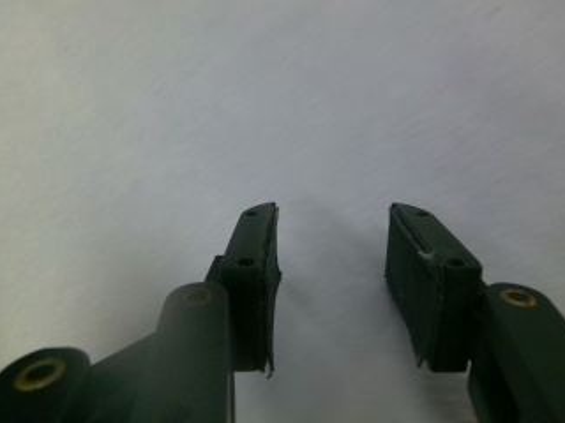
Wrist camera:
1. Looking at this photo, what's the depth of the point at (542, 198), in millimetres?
136 millimetres or so.
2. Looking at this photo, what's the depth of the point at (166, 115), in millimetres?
192 millimetres or so.
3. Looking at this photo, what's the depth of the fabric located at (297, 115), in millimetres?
175 millimetres or so.
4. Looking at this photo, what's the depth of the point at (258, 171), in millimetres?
168 millimetres or so.
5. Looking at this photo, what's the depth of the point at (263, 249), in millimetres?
81 millimetres or so.
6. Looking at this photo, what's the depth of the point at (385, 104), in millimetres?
166 millimetres or so.
